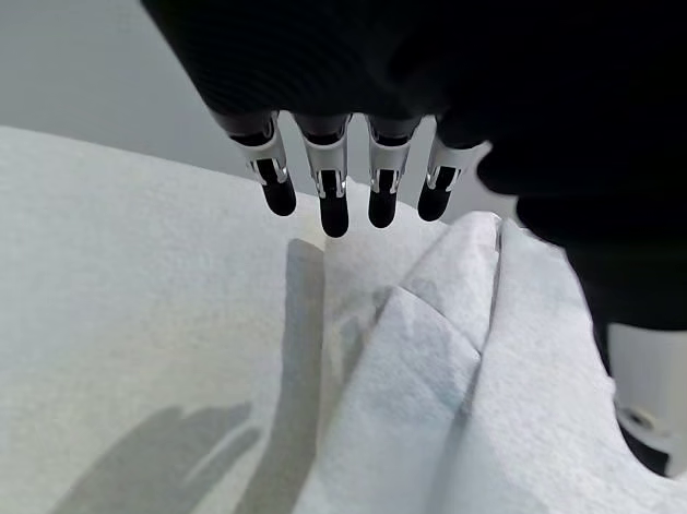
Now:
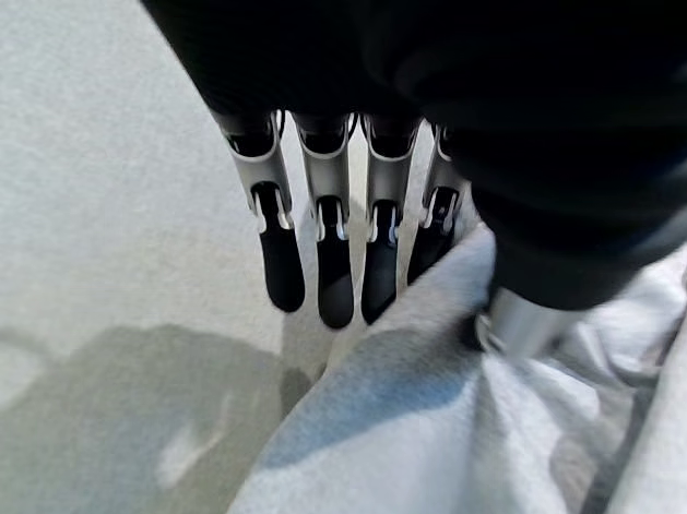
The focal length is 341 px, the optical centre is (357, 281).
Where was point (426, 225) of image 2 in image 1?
moved
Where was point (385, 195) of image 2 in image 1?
moved
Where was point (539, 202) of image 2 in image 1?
on the gripper
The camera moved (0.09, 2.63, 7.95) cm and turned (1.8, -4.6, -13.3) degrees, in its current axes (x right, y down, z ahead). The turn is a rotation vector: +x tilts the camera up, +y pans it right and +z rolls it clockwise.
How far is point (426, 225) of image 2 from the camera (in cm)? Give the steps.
Match in image 1: it moved, so can't triangulate
Depth ≈ 14.8 cm
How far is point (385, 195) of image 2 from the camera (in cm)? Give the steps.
Match in image 1: it moved, so can't triangulate
Depth ≈ 14.3 cm
